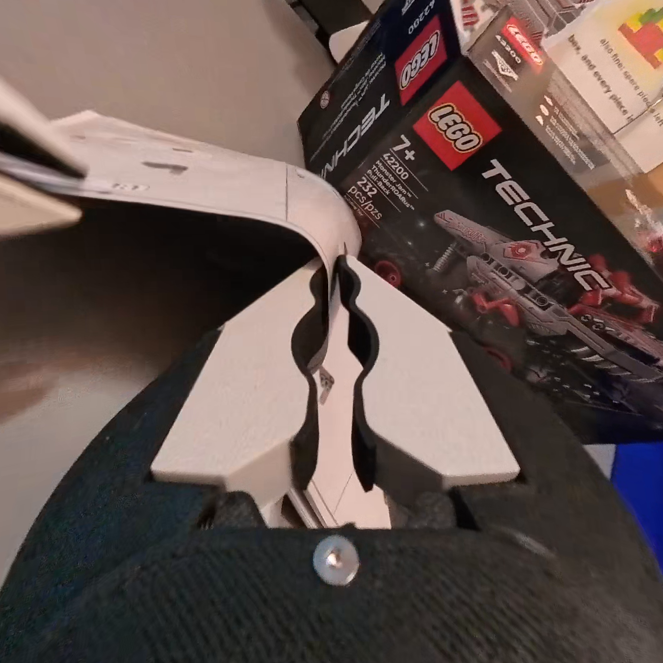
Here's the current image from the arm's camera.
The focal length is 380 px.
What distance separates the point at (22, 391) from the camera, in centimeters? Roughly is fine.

It's roughly 16 cm from the lens.

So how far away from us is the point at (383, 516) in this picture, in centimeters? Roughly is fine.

Maybe 23 cm.

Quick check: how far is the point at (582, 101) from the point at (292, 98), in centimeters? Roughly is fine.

Straight line: 20 cm.

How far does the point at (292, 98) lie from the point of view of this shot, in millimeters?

I'd say 285 mm.

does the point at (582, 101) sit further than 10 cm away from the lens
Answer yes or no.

yes

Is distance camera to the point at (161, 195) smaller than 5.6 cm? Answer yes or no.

no

